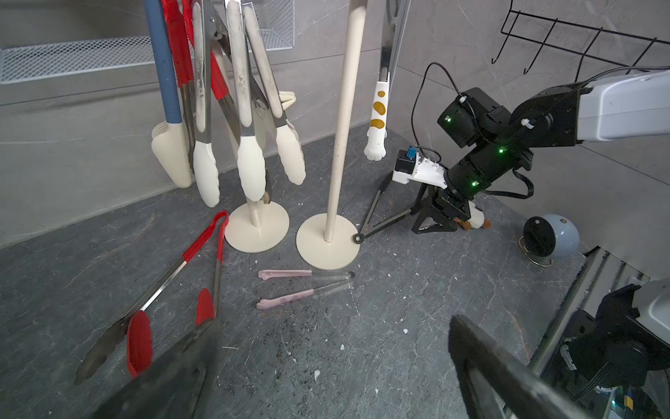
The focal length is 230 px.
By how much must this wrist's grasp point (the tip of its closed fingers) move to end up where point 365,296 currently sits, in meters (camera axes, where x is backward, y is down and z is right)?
(-0.343, 0.119, 0.058)

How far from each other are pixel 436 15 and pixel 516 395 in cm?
84.1

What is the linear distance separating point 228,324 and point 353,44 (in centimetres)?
42.7

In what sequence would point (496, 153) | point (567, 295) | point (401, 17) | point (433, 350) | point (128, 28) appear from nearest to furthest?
1. point (496, 153)
2. point (433, 350)
3. point (128, 28)
4. point (567, 295)
5. point (401, 17)

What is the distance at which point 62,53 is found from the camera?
35.4cm

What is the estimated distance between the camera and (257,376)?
13.60 inches

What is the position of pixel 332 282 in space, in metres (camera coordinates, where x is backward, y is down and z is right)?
(-0.452, 0.148, -0.003)

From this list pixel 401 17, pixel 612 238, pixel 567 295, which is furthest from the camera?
pixel 401 17

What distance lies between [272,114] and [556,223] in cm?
56.8

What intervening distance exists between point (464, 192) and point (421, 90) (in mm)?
514

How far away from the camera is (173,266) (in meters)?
0.441

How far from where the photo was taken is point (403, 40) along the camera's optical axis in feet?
2.509

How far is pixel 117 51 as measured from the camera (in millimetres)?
380

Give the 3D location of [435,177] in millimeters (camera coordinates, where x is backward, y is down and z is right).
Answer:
(-408, -36, 175)

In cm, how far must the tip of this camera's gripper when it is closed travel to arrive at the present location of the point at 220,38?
29.6

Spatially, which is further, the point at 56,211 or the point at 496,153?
the point at 56,211

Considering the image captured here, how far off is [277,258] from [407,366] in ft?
0.944

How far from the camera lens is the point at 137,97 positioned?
471mm

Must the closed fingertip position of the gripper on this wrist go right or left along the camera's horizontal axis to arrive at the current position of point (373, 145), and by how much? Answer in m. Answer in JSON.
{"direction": "right", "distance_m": 0.052}

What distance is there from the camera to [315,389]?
0.340m

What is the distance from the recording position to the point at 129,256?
0.455 m

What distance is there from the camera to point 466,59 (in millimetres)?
641

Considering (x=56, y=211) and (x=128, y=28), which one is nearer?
(x=128, y=28)

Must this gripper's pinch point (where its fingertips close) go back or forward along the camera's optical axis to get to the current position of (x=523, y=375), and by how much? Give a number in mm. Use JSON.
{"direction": "back", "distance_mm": 29}

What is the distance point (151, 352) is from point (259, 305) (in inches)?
6.41

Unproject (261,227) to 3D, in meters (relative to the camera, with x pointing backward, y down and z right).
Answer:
(-0.521, 0.057, -0.161)

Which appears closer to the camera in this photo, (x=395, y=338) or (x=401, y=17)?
(x=395, y=338)
